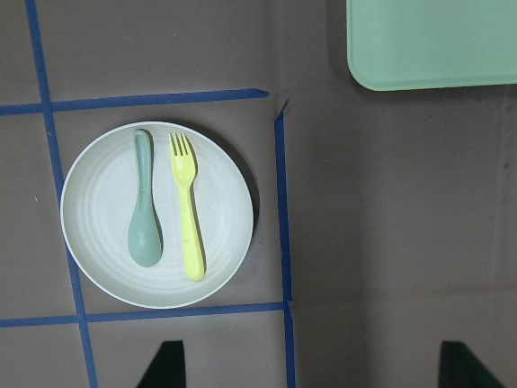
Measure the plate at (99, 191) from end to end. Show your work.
Real size ≈ 20.1 cm
Edge pixels: (60, 215), (253, 215)
Apparent size = 253 − 60 = 193 px
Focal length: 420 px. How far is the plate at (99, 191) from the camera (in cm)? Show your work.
Distance from the camera = focal length × real size ÷ apparent size = 420 × 20.1 ÷ 193 = 43.7 cm
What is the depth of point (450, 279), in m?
0.48
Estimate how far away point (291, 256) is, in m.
0.47
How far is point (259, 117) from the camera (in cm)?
43.9
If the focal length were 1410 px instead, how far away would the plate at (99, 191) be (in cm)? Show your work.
Distance from the camera = focal length × real size ÷ apparent size = 1410 × 20.1 ÷ 193 = 146.8 cm
